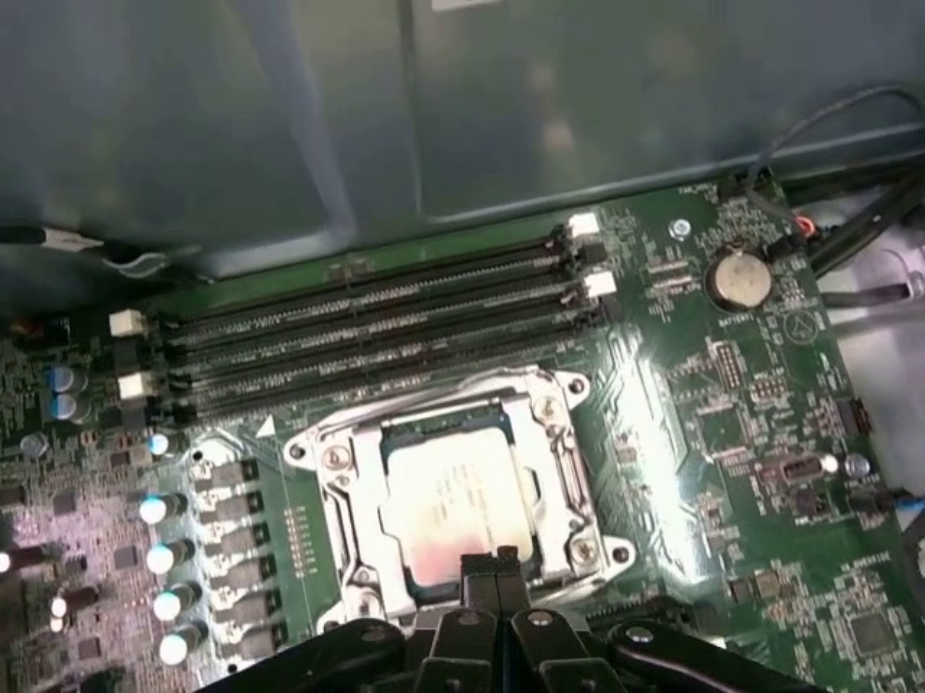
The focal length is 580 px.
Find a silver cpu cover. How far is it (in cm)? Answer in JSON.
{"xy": [438, 475], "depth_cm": 17.9}
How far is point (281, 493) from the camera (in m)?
0.183
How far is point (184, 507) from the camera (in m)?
0.181
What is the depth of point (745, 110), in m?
0.168
